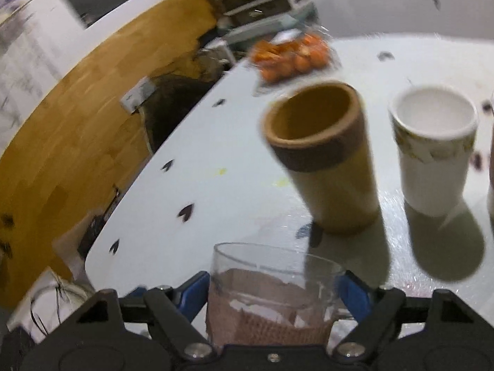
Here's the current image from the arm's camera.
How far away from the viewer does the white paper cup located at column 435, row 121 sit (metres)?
Somewhere near 0.145 m.
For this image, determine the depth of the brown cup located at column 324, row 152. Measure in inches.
Looks like 6.0 in.
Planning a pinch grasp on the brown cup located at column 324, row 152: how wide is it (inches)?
2.3 in wide.
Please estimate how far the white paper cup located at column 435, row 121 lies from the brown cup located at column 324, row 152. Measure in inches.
Straight line: 3.2 in.
